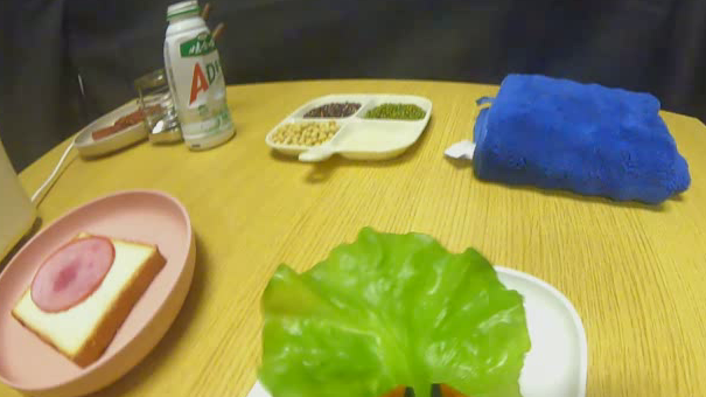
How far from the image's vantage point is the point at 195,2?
0.361m

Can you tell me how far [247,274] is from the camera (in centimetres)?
24.1

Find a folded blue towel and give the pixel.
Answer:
(577,139)

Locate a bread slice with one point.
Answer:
(92, 307)

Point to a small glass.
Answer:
(155, 106)

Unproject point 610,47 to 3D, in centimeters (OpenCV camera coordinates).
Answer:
(46.8, -35.7, 55.9)

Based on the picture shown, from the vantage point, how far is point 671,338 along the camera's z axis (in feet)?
0.461

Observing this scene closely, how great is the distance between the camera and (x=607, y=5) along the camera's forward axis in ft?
1.689

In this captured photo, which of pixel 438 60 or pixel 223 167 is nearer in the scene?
pixel 223 167

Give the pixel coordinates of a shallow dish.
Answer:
(111, 130)

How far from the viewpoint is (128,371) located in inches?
6.97

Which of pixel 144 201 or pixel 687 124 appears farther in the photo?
pixel 687 124

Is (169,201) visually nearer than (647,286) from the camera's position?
No

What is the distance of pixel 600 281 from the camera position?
0.189 m

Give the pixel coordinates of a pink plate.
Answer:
(156,319)

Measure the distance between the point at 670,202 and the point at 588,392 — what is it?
0.231 metres

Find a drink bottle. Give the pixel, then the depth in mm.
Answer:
(196, 76), 392 mm

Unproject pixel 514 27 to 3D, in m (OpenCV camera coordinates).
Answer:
(0.276, -0.375, 0.599)

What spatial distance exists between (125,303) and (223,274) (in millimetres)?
74

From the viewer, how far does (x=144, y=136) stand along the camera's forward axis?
20.35 inches

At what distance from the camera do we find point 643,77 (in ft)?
1.853

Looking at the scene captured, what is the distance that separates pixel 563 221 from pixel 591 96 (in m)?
0.156

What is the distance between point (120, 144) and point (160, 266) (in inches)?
14.44
